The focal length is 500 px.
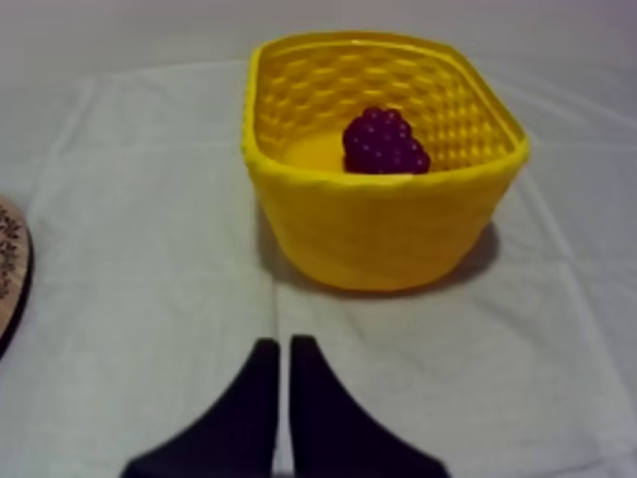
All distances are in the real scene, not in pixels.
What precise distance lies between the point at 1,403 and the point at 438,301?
1.006ft

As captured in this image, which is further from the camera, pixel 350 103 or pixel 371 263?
pixel 350 103

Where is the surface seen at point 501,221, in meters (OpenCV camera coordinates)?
(0.151, -0.014, 0.390)

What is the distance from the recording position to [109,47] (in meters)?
0.571

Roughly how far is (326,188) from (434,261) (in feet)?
0.327

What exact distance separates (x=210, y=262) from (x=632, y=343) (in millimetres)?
317

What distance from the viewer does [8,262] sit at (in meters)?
0.347

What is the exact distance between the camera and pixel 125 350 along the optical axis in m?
0.303

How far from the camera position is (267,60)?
0.385 m

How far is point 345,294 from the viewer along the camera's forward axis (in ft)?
1.109

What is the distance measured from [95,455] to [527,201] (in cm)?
38.7

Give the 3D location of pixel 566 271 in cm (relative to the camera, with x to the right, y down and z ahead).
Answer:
(19.2, 2.5, 34.8)

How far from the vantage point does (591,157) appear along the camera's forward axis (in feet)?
1.511

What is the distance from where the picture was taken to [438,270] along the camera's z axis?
32.8 cm

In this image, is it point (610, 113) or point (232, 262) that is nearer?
point (232, 262)

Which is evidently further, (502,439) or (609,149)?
(609,149)

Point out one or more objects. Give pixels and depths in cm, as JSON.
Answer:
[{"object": "yellow basket", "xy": [371, 243], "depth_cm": 29.3}]

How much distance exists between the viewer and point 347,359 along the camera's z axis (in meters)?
0.301
